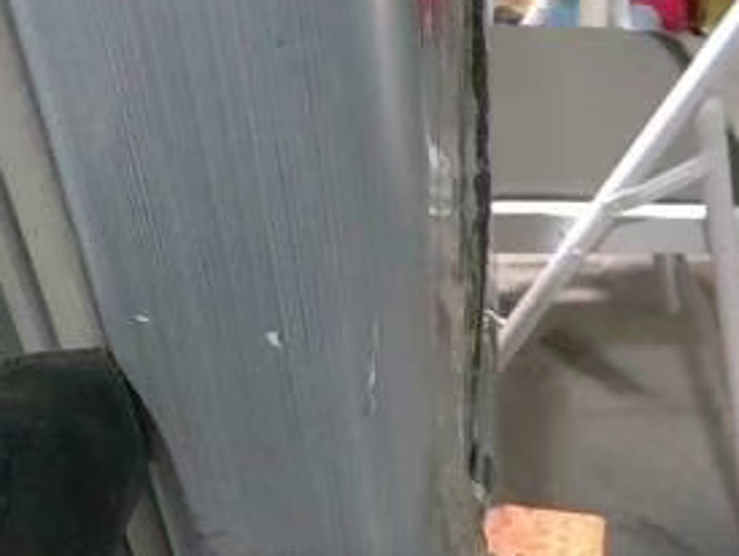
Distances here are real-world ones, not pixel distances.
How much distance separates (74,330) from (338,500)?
30 millimetres

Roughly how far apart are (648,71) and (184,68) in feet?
3.249

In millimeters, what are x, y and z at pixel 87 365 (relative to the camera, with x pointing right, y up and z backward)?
(-25, -8, -98)

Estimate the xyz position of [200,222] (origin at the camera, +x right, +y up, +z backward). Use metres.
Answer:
(-0.013, 0.004, -0.089)

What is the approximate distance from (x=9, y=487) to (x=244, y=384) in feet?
0.093

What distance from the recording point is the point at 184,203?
8.8 centimetres

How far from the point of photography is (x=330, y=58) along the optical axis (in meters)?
0.083

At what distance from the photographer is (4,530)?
72mm

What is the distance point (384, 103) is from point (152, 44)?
18mm

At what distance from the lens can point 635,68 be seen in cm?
102.3

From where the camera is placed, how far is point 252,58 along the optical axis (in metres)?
0.081

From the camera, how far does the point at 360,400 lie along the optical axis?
0.103 metres

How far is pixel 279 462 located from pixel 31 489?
0.031 metres

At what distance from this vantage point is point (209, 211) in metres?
0.088

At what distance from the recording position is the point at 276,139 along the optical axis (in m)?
0.084

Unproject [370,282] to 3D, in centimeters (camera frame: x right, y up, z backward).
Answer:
(0.0, 0.0, -9.6)

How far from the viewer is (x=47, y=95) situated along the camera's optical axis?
0.086 meters
